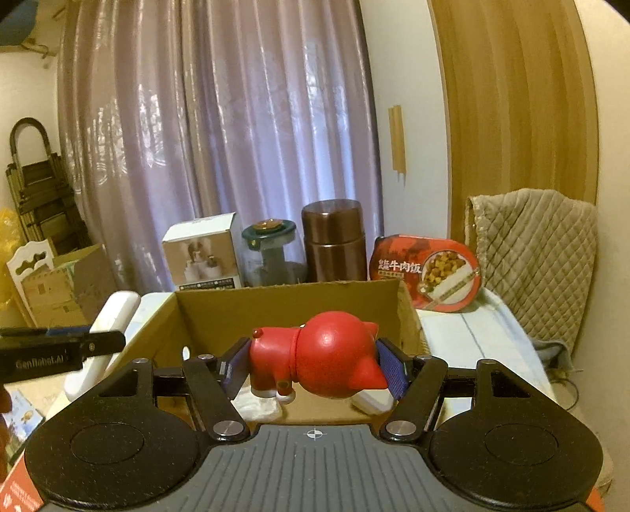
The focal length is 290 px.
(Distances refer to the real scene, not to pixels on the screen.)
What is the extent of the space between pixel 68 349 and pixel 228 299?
0.899 feet

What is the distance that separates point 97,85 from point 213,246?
159.6cm

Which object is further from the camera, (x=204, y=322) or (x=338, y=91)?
(x=338, y=91)

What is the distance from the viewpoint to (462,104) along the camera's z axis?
18.19 inches

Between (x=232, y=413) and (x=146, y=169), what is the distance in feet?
5.356

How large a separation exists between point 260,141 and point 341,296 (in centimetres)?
114.2

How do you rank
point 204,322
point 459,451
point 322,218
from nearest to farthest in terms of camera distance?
1. point 459,451
2. point 204,322
3. point 322,218

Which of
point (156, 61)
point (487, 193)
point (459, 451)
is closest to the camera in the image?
point (459, 451)

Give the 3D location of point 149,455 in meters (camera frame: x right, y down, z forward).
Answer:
(-0.033, 0.036, 0.043)

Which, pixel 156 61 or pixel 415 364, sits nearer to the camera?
pixel 415 364

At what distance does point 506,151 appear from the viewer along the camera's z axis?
0.492 m

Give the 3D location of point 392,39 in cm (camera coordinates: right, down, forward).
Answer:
(24.0, -71.3, 66.8)

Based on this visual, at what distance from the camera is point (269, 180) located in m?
1.361

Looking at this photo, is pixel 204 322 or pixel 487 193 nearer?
pixel 204 322

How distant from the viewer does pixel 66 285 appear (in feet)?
2.725

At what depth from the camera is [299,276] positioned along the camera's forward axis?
0.550 m

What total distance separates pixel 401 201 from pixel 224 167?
2.786 ft

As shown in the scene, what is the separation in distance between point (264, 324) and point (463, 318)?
0.340m

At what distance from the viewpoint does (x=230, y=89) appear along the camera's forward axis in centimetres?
115.5

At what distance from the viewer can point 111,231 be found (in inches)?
57.49

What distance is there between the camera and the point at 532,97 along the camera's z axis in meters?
0.429

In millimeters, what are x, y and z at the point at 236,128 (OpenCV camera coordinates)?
(-369, -682, 1244)

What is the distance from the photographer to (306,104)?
3.836 ft
